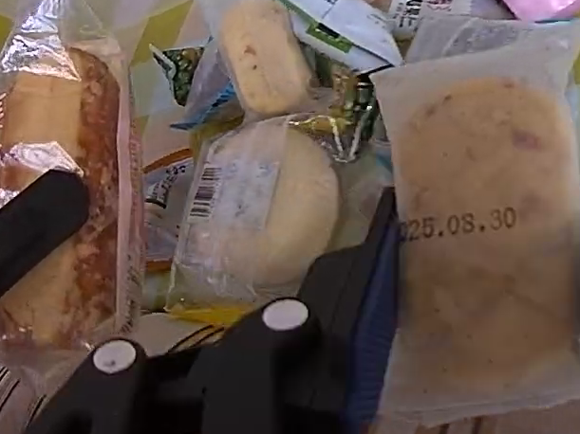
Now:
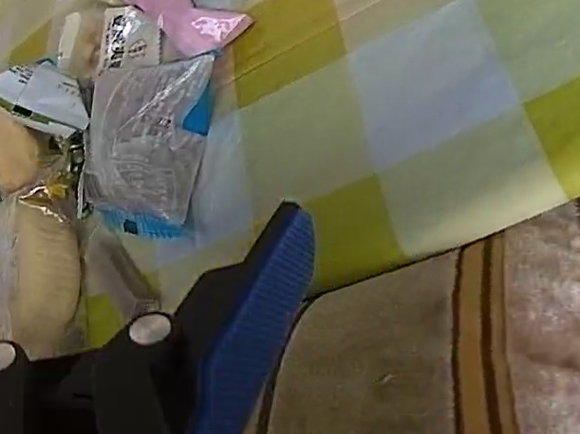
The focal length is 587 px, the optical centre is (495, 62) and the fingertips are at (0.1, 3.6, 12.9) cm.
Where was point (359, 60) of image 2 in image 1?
out of view
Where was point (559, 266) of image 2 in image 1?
out of view
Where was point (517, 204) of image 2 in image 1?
out of view
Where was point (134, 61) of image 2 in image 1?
[438, 12]
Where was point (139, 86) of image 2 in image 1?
[489, 36]
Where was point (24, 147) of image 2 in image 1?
[294, 72]
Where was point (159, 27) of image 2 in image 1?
out of view
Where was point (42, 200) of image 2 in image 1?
[314, 132]
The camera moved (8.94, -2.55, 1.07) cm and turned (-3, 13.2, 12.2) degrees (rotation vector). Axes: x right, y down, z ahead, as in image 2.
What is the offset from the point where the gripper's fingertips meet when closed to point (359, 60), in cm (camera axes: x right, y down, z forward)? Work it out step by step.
In image 1: out of view, so can't triangulate
Depth by eye ~ 23.4 cm
Right of the camera = (x - centre x) * depth / focal length = (359 - 495) * 23.4 / 587 = -5.4 cm
Down from the camera = (y - centre y) * depth / focal length = (60 - 62) * 23.4 / 587 = -0.1 cm
Offset = (right, down, depth) - fingertips = (-5.4, -0.1, 23.4) - (0.1, 3.6, 12.9) = (-5.5, -3.7, 10.5) cm
Would closing now pinch that exact spot? no
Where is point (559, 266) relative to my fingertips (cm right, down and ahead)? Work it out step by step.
In image 1: out of view, so can't triangulate
Depth by eye ~ 18.6 cm
Right of the camera ~ 2.1 cm
Down from the camera ~ 6.8 cm
Offset = (right, down, depth) - fingertips = (2.1, 6.8, 18.6) - (0.1, 3.6, 12.9) = (2.0, 3.2, 5.7) cm
Would closing now pinch that exact spot? no
